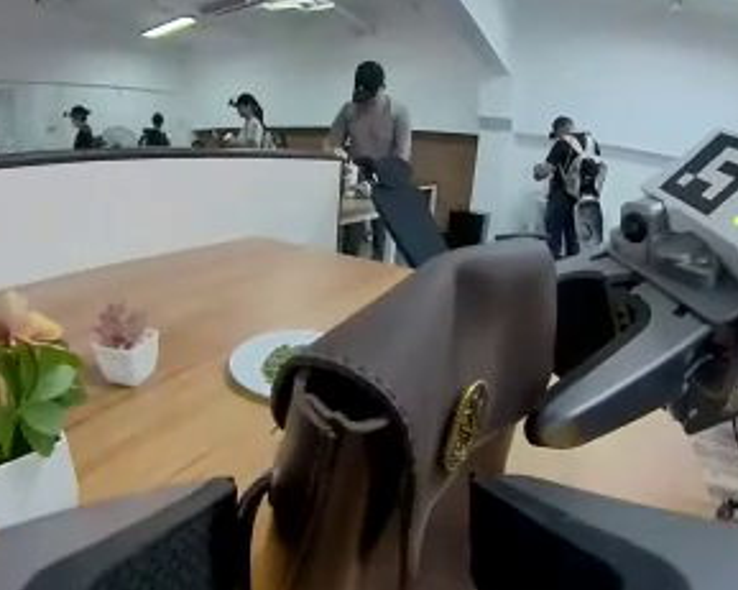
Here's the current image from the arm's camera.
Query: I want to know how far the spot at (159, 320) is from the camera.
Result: 0.51 meters.
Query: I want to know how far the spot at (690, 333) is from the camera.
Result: 0.15 meters.
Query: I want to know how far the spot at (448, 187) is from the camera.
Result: 4.79 meters.
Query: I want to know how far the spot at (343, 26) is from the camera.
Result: 4.41 meters.
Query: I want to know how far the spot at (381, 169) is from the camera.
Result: 1.48 meters.
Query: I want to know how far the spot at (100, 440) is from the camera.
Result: 0.28 meters.
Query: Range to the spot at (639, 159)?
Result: 3.56 meters.
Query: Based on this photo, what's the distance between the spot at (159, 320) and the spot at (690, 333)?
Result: 0.58 meters.
